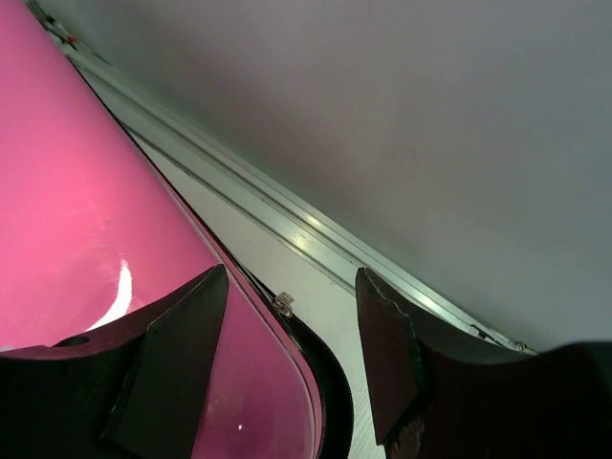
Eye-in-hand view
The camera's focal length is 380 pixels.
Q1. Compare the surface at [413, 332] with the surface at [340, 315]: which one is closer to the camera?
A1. surface at [413, 332]

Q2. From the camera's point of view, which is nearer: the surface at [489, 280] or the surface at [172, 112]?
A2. surface at [489, 280]

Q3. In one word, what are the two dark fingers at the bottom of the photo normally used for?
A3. Gripping

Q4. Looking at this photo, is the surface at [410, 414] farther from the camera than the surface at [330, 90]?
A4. No.

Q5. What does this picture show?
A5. Two dark gripper fingers are in front of a glossy pink surface with a dark edge, next to a pale surface and a long metallic strip running diagonally.

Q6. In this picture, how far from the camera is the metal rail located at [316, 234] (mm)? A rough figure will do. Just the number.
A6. 400

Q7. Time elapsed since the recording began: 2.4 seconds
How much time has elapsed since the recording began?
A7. 2.4 seconds have elapsed since the recording began.

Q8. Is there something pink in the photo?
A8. Yes, there is a glossy pink surface on the left side.

